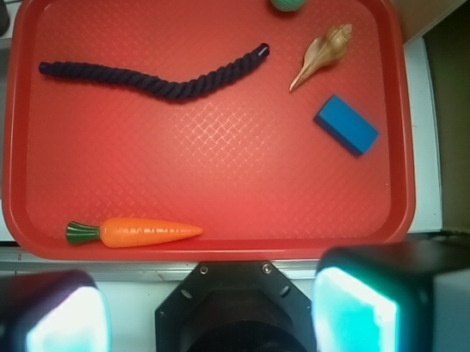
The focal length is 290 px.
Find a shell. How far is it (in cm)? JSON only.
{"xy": [323, 56], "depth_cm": 27.6}
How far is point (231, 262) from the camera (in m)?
0.272
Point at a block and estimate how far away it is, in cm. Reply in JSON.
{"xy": [346, 125], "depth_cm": 28.0}
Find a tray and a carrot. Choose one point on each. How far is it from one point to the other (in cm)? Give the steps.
Tray: pixel (211, 151), depth ~ 29.0 cm
Carrot: pixel (135, 231), depth ~ 26.8 cm
Gap across the image ~ 10.7 cm
Depth gap = 29.0 - 26.8 = 2.2 cm
Straight-line distance = sqrt(gap across the image**2 + depth gap**2) = sqrt(10.7**2 + 2.2**2) = 10.9 cm
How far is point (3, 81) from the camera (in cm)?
29.0
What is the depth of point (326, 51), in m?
0.274
